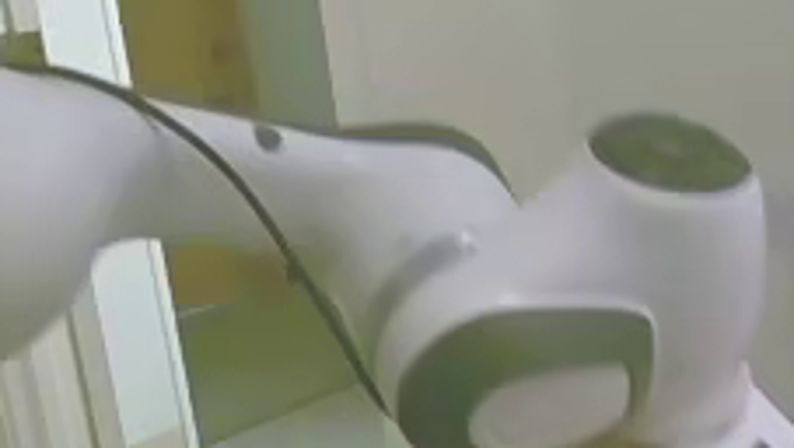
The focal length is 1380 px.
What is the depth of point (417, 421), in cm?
55.4
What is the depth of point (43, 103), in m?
0.464
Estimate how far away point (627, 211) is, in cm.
54.2
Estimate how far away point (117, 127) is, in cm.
51.6
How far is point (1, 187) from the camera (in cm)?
42.9
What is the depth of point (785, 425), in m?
0.639
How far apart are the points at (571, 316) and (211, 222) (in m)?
0.163
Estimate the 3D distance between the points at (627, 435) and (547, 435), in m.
0.065
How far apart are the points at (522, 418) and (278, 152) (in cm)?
15.6
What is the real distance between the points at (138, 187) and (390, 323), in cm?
11.5
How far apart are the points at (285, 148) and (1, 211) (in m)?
0.184
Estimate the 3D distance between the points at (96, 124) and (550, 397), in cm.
20.3
